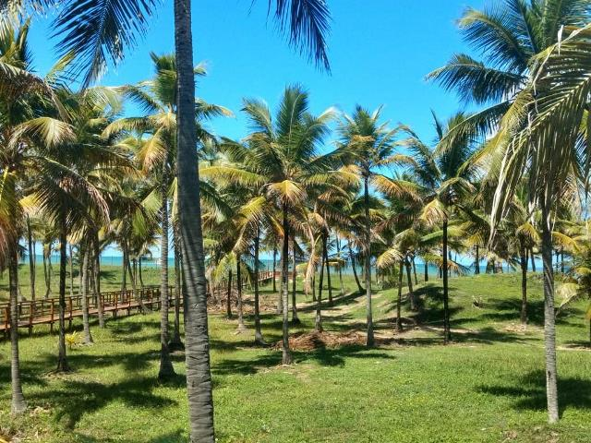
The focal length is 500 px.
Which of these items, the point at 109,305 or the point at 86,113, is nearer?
the point at 86,113

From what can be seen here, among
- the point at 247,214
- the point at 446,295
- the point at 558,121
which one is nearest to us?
the point at 558,121

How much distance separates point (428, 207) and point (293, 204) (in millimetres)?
6014

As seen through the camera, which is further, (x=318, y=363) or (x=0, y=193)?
(x=318, y=363)

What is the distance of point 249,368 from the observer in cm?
1623

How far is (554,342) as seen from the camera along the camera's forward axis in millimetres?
9273

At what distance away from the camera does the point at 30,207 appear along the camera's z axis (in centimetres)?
1214

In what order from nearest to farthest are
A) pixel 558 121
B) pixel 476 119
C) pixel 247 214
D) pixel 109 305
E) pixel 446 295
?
pixel 558 121
pixel 476 119
pixel 247 214
pixel 446 295
pixel 109 305

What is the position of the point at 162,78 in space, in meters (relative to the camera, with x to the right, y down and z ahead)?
(-3.96, -4.23, 14.93)

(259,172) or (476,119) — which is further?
(259,172)

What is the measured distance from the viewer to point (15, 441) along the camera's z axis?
30.7 ft

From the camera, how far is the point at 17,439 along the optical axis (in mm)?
9469

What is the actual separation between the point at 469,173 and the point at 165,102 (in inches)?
458

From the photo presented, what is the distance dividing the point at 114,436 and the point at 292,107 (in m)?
10.8

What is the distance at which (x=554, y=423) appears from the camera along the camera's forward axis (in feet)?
29.1

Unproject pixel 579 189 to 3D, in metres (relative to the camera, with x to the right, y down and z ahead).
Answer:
(4.41, -0.50, 7.82)

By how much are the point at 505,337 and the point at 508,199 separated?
2004cm

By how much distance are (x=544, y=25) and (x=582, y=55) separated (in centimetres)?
645

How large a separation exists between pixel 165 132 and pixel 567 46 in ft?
40.7

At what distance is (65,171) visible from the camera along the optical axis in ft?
33.0

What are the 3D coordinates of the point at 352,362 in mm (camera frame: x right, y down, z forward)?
(1859, 4610, 16469)

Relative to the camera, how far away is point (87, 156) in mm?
11305

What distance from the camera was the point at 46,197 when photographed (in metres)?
10.0
